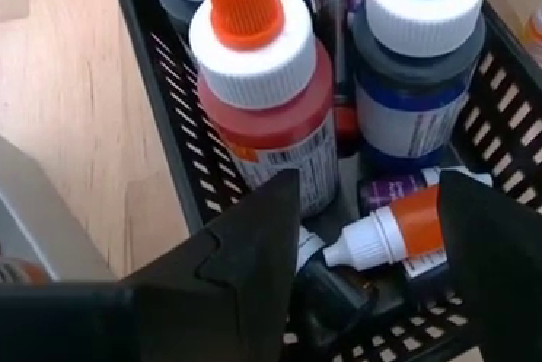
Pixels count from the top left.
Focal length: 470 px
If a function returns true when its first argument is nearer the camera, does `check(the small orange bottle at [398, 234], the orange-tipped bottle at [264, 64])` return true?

no

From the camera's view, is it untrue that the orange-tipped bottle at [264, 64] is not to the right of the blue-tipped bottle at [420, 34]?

no

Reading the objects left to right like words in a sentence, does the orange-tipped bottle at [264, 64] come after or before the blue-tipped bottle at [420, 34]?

before

